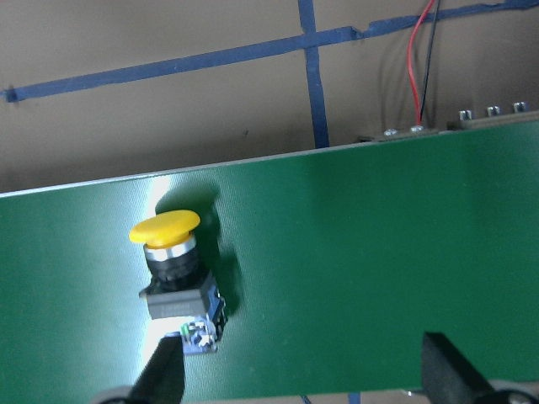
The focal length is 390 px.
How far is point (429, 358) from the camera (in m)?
0.14
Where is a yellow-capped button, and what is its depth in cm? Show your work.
Pixel: (165, 231)
Opposite edges: (132, 241), (200, 218)
Span in the image = √((200 − 132)² + (241 − 218)²) = 72 px
Real span ≈ 3.9 cm
Distance = focal length × real span ÷ span in the image = 390 × 3.9 ÷ 72 = 21.1 cm
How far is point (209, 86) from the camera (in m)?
0.29
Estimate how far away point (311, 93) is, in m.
0.28
